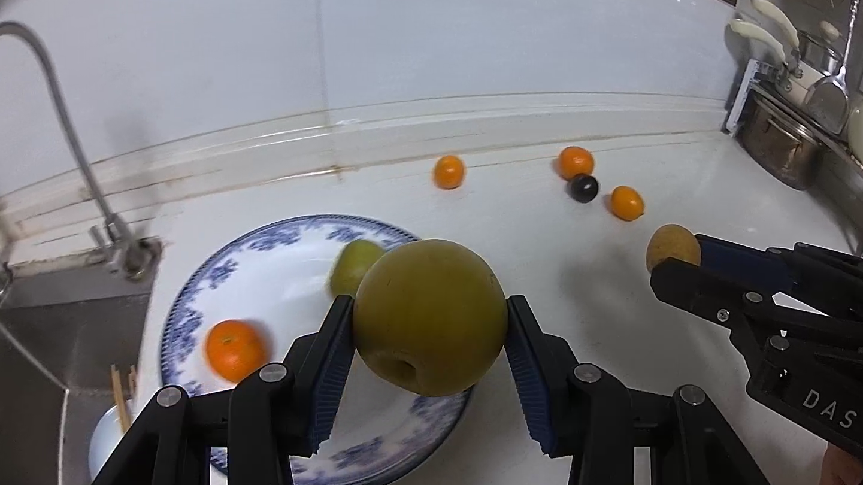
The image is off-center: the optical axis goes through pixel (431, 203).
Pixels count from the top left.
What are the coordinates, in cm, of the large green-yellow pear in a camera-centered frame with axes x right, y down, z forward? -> (0.0, 2.9, 9.7)
